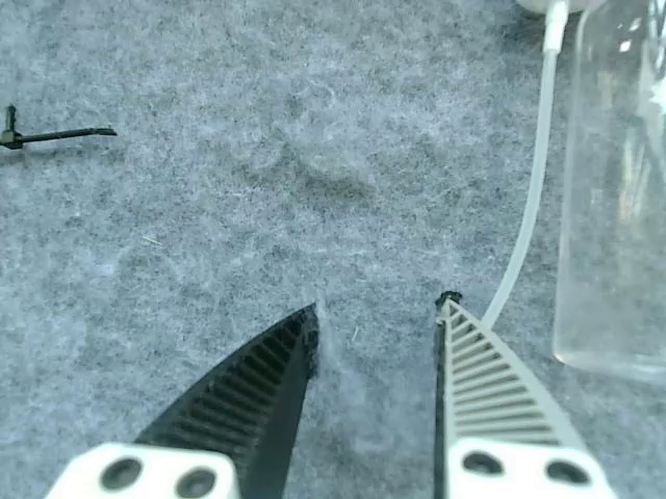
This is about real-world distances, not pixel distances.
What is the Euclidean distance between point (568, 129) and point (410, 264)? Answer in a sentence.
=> In the real scene, point (568, 129) and point (410, 264) are separated by 5.6 centimetres, point to point.
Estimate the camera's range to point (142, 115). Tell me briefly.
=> The distance from the camera to point (142, 115) is 14.4 centimetres.
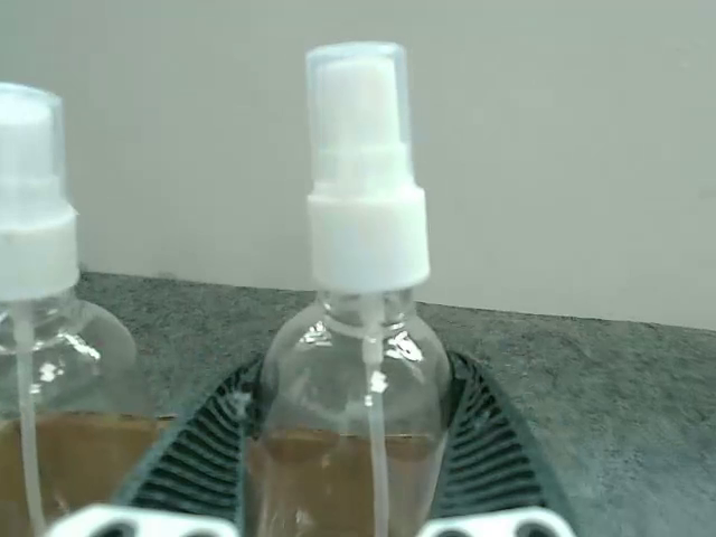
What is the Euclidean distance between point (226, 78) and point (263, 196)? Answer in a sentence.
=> In the real scene, point (226, 78) and point (263, 196) are separated by 6.8 centimetres, point to point.
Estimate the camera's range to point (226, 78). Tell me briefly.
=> The distance from the camera to point (226, 78) is 27.7 centimetres.
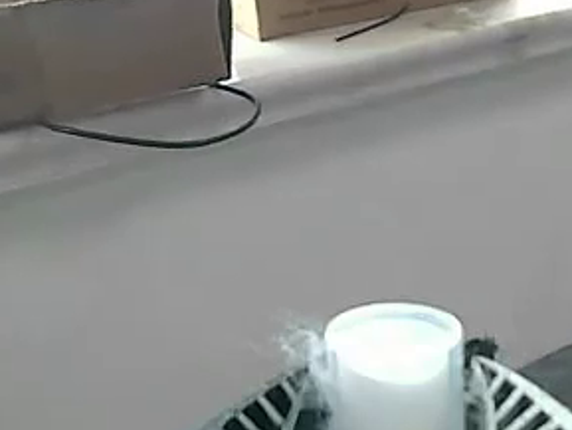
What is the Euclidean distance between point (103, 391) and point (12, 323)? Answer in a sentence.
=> In the real scene, point (103, 391) and point (12, 323) are separated by 6.5 centimetres, point to point.
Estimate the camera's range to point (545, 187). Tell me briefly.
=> The distance from the camera to point (545, 187) is 60.8 centimetres.
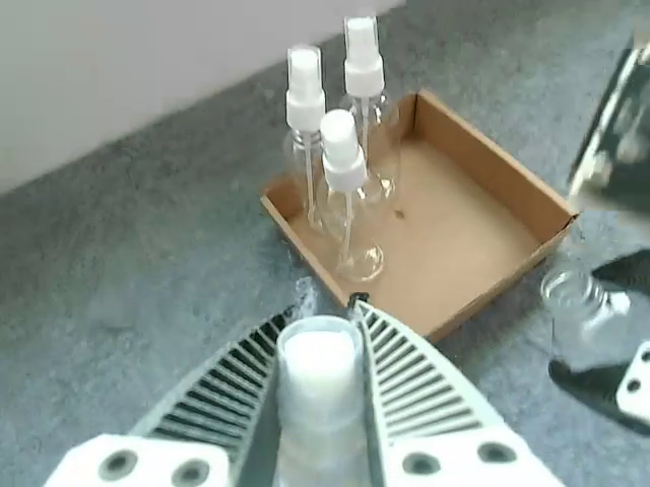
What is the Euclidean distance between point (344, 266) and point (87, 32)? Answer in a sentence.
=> In the real scene, point (344, 266) and point (87, 32) are separated by 28.6 centimetres, point to point.
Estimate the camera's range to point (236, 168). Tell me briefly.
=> The distance from the camera to point (236, 168) is 41.4 centimetres.
